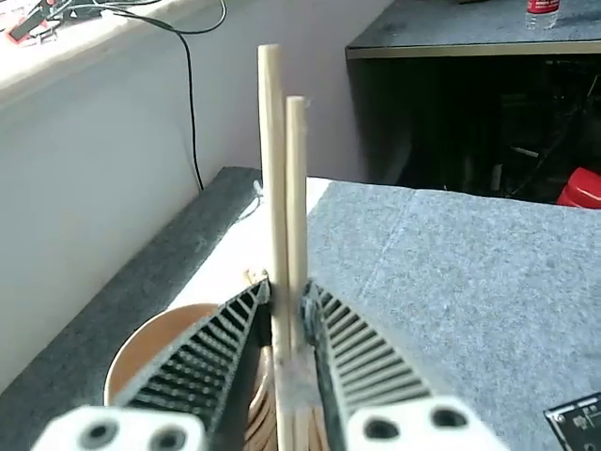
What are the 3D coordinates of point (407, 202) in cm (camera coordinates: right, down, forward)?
(13.2, -2.8, 52.5)

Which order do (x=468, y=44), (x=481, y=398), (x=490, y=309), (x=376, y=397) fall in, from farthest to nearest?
(x=468, y=44), (x=490, y=309), (x=481, y=398), (x=376, y=397)

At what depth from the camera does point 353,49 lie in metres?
1.122

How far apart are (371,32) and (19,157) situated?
3.411 ft

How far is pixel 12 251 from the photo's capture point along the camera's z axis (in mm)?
413

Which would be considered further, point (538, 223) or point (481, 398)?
point (538, 223)

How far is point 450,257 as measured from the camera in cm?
44.2

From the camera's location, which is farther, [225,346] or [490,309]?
[490,309]

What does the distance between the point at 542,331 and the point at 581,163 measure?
4.456 feet

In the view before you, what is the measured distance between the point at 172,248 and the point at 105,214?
0.295ft

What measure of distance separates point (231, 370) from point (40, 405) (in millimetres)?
413

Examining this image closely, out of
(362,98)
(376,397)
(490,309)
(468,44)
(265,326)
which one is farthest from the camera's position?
(362,98)

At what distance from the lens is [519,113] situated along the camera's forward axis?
1535 mm

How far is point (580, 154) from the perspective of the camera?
1442mm

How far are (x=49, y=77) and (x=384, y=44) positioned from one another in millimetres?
901

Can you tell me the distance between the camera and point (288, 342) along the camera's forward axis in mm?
139

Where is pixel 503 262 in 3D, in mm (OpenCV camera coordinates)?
(202, 37, 424)

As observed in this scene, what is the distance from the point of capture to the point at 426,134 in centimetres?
150.2

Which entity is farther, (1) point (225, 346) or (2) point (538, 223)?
(2) point (538, 223)

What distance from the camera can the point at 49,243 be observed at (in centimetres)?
44.7

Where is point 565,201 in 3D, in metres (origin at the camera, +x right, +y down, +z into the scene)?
(0.819, -0.073, 1.315)

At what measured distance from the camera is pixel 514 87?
1477 mm

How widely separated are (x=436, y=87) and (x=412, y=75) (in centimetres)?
8.9
